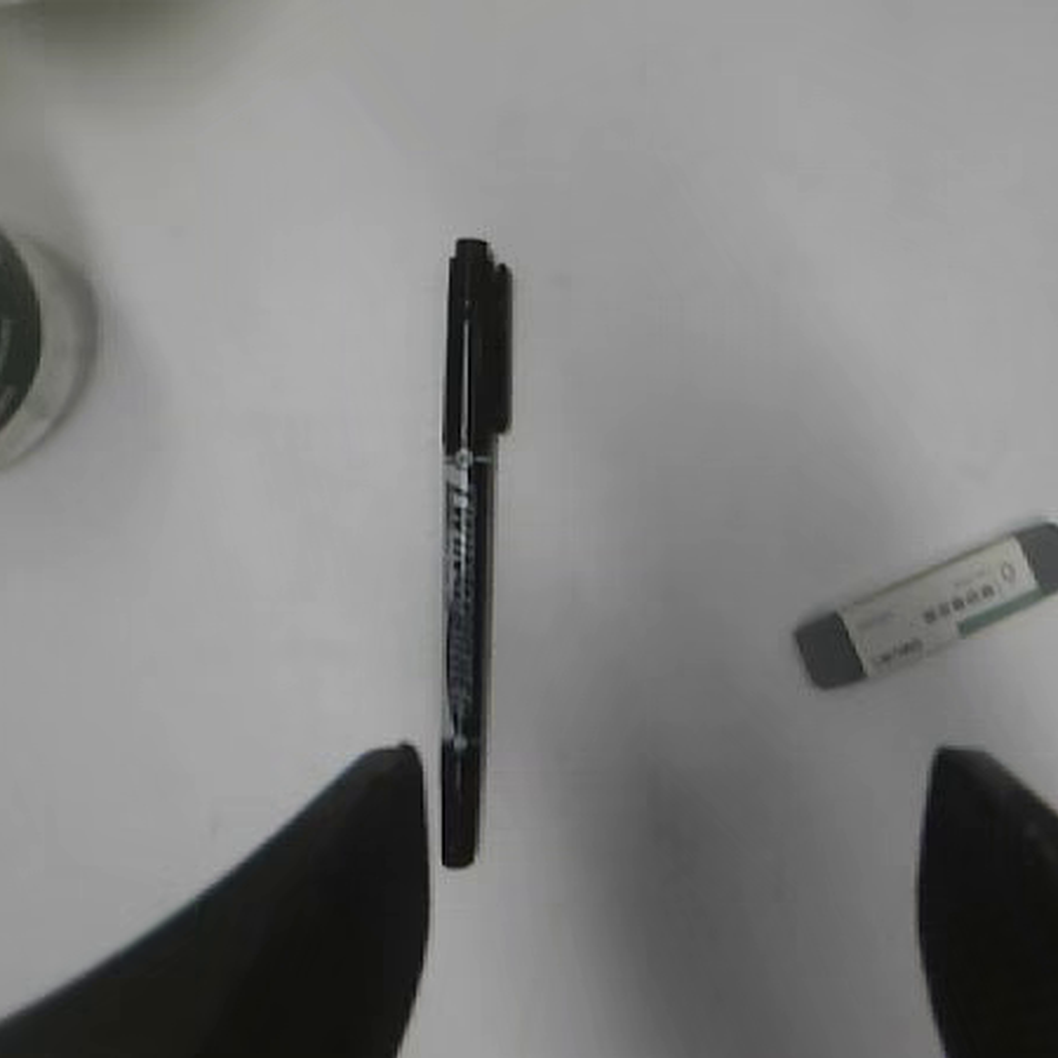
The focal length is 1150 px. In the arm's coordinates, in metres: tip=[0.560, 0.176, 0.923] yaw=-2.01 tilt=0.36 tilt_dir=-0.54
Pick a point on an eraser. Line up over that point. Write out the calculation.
Eraser: pixel (934, 603)
Going straight down, the gripper lands at: (637, 653)
Gap right in the image ≈ 0.068 m
Gap up in the image ≈ 0.013 m
Image right, in the arm's axes = (cos(yaw), sin(yaw)) = (cos(-2.01), sin(-2.01)) = (-0.425, -0.905)
Image up, in the arm's axes = (-sin(yaw), cos(yaw)) = (0.905, -0.425)
Move = gap right × image right + gap up × image up = 0.068 × (-0.425, -0.905) + 0.013 × (0.905, -0.425) = (-0.017, -0.067) m
Target = tip + move = (0.560, 0.176) + (-0.017, -0.067) = (0.543, 0.109) m
Distance to move = √((-0.017)² + (-0.067)²) = 0.069 m
Lined up before moving (within 0.02 m)? 0.069 ≥ 0.02, so no
